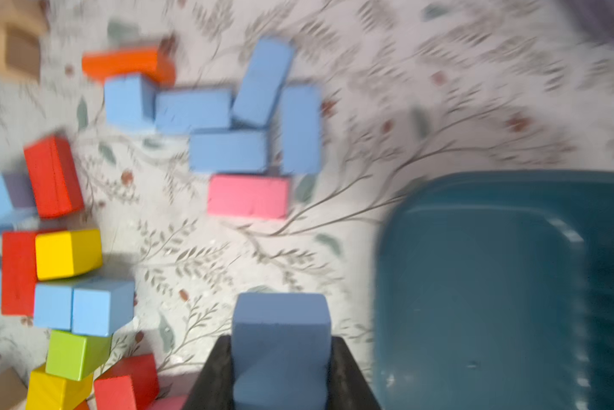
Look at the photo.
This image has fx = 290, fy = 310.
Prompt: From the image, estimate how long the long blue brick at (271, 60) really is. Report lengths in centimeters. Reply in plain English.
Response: Maybe 6.7 cm.

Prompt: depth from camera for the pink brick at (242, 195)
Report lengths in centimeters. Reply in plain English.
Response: Approximately 21.7 cm.

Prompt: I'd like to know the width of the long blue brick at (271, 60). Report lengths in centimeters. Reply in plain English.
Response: Best guess: 2.9 cm.

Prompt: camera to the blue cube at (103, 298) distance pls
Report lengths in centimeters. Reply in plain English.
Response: Maybe 20.7 cm.

